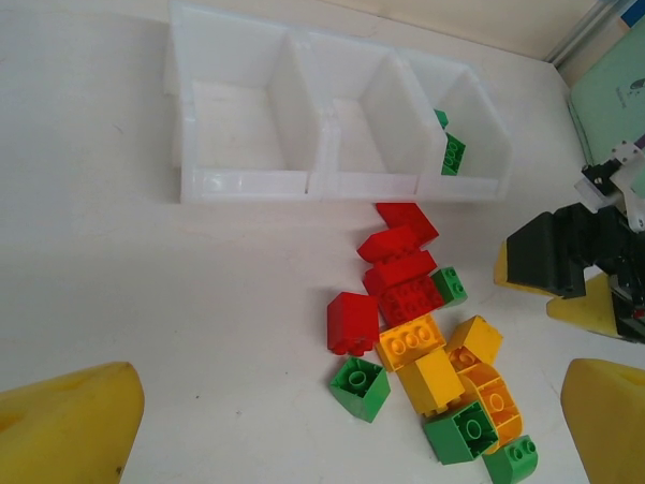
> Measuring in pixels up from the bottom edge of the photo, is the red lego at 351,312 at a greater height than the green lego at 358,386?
Yes
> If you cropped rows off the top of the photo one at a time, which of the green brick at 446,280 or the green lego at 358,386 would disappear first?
The green brick
